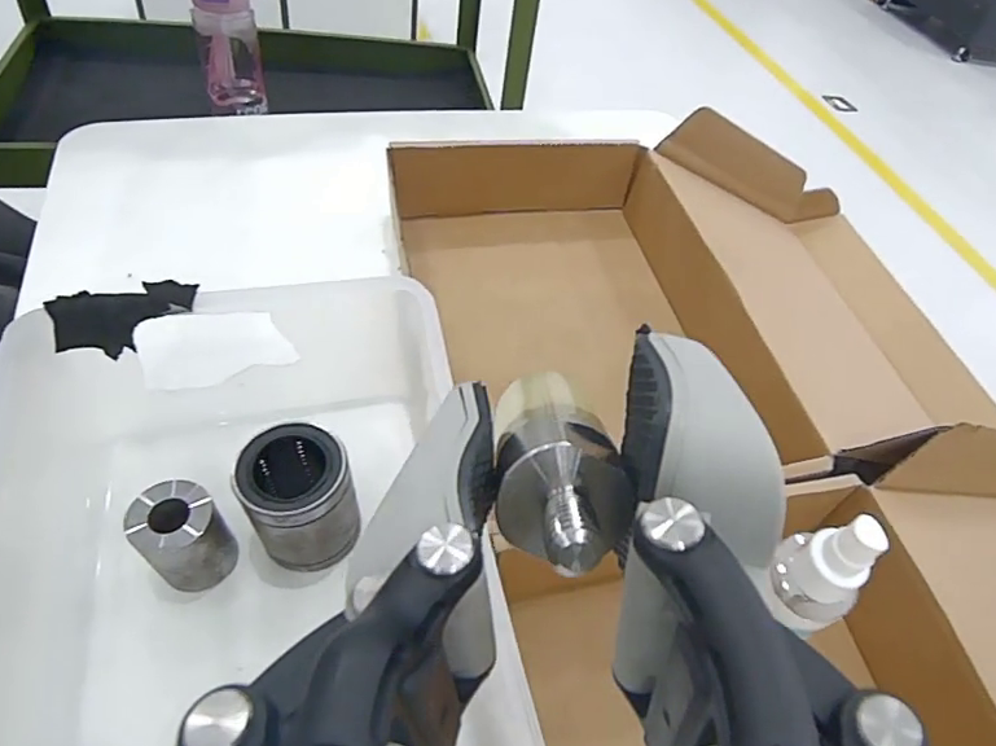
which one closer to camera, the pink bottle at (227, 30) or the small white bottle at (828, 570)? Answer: The small white bottle.
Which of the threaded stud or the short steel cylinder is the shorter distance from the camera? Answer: The threaded stud.
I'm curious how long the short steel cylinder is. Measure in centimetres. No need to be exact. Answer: 6 cm.
